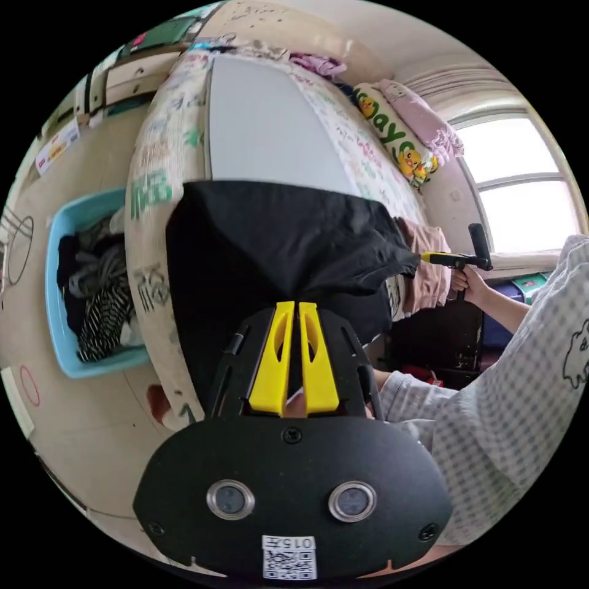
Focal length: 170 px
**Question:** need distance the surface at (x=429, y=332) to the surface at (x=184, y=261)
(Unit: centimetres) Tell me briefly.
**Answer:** 166.2 centimeters

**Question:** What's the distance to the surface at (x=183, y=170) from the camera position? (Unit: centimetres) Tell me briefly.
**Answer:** 28.6 centimeters or so.

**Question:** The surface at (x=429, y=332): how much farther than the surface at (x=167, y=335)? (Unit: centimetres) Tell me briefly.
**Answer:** Roughly 92.6 centimeters farther from the camera.

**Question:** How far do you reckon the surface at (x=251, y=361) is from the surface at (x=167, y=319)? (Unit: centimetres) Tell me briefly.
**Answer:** About 29.0 centimeters, straight-line.

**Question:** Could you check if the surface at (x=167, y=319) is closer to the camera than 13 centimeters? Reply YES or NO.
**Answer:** NO.

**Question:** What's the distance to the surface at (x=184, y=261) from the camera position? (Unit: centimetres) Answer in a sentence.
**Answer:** The depth is 27.1 centimeters.

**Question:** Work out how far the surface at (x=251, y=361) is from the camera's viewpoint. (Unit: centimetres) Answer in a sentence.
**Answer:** It's roughly 7.6 centimeters from the lens.

